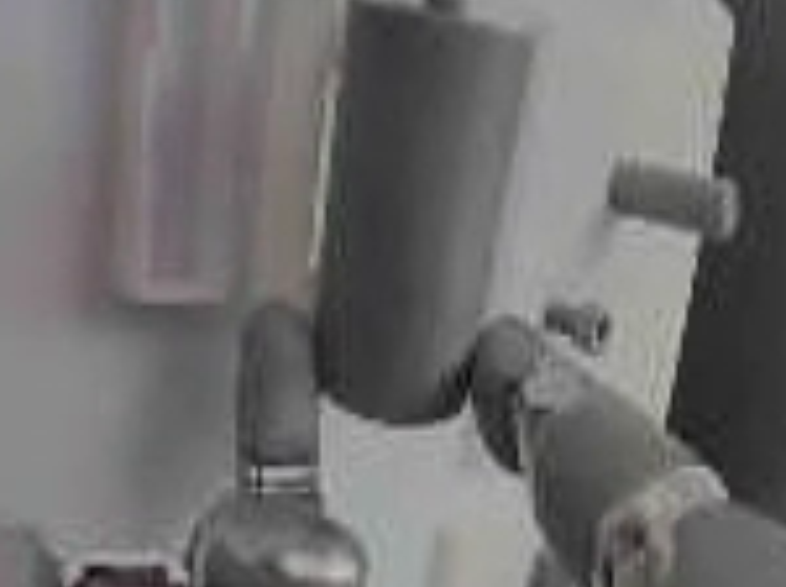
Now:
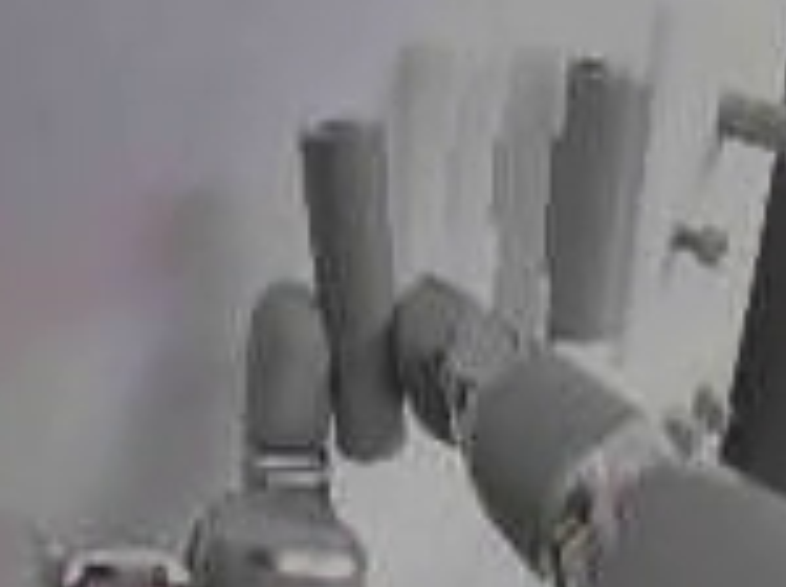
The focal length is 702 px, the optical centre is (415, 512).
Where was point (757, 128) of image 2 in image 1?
[659, 199]
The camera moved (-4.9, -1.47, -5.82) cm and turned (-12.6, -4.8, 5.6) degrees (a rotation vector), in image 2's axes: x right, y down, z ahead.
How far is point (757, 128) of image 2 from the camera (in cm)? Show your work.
Same point in image 1: (659, 199)
Lens distortion: too large to triangulate
Estimated depth ≈ 24.3 cm
